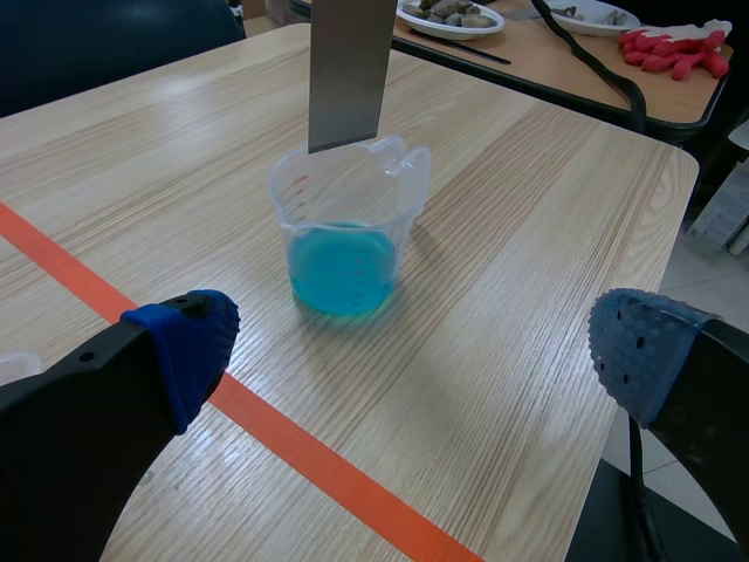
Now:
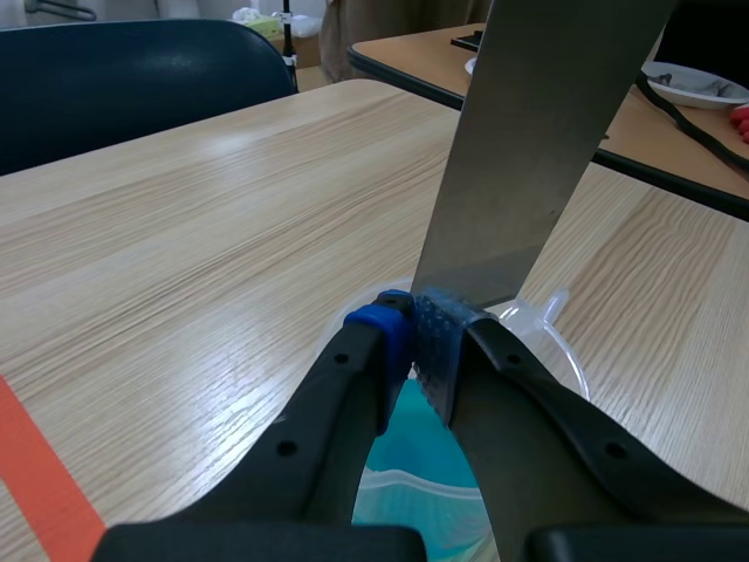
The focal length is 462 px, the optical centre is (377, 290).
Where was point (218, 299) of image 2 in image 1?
[200, 190]
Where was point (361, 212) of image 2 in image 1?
[304, 129]
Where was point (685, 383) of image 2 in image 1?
[533, 225]
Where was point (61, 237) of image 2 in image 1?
[71, 156]
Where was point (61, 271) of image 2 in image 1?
[78, 179]
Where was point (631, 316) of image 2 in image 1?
[503, 188]
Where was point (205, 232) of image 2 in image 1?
[183, 148]
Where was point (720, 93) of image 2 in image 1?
[614, 21]
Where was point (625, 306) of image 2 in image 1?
[501, 181]
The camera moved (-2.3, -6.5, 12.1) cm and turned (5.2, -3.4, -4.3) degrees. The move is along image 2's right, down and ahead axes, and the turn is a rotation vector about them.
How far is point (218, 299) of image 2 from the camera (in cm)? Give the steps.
In image 1: (200, 190)
Lens distortion: small
Corrected for the turn = (200, 190) rotated by (-5.2, 3.4, 4.3) degrees = (239, 223)
Shift in y = 223 - 299 = -76 px
Pixels from centre = 223 - 290 = -67 px
Depth = (focal length * move down - pixels from centre * move ahead) / shift = (462 * (-6.5) - (-67) * 12.1) / (-76) = (-3003 - (-810.7)) / (-76) = -2192.3 / (-76) = 28.8 cm
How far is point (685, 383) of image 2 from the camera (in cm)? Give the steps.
In image 1: (533, 225)
Lens distortion: small
Corrected for the turn = (533, 225) rotated by (-5.2, 3.4, 4.3) degrees = (566, 279)
Shift in x = 566 - 685 = -119 px
Pixels from centre = 566 - 377 = 189 px
Depth = (focal length * move right - pixels from centre * move ahead) / shift = (462 * (-2.3) - 189 * 12.1) / (-119) = (-1062.6 - 2286.9) / (-119) = -3349.5 / (-119) = 28.1 cm
